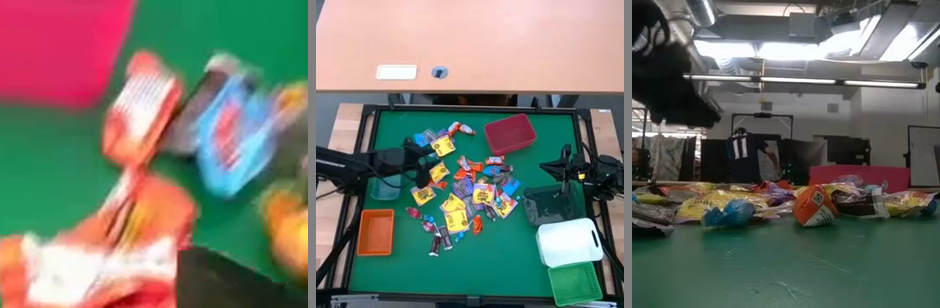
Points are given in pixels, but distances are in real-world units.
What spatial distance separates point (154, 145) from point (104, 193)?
38 millimetres

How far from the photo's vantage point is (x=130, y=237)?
26.4cm

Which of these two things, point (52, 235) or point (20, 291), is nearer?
point (20, 291)

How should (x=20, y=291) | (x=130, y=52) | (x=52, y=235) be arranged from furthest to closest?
(x=130, y=52) → (x=52, y=235) → (x=20, y=291)

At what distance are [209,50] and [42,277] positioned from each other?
229 mm

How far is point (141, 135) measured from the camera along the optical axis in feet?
1.065

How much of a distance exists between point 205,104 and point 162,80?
0.026 meters

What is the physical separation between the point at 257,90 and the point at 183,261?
277mm

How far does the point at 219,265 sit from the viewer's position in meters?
0.101

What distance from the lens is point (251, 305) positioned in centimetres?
8.7

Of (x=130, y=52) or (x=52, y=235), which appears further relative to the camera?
(x=130, y=52)

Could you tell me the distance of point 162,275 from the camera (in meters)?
0.244

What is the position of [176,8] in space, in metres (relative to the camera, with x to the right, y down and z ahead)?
(0.012, -0.099, 0.461)

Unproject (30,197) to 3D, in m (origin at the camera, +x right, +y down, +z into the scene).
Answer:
(-0.057, 0.020, 0.299)

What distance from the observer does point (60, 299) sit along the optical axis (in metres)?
0.239

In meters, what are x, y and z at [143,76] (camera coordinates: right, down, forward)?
(-0.007, -0.041, 0.353)

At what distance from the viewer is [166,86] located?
35.4cm

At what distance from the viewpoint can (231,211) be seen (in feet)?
1.048

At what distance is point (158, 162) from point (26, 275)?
0.114m

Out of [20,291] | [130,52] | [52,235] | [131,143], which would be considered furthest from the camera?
[130,52]

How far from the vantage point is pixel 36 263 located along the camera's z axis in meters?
0.243

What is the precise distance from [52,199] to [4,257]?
59 millimetres
